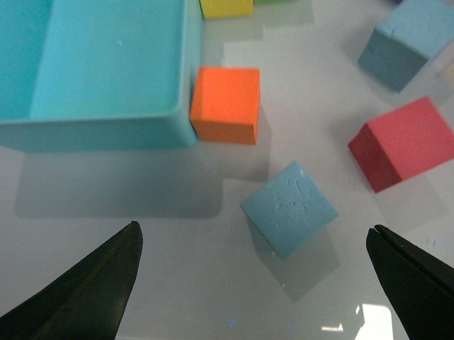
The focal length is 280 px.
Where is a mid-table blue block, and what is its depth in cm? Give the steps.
Position in the image: (408, 39)
Edge pixels: (387, 17), (429, 60)
Apparent size = sqrt((429 - 387)^2 + (60 - 17)^2) = 60 px
Real size: about 5.8 cm
Depth = focal length * real size / apparent size = 280 * 5.8 / 60 = 27.1 cm
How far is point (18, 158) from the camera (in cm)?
35.2
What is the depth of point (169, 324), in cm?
28.2
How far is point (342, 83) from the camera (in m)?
0.331
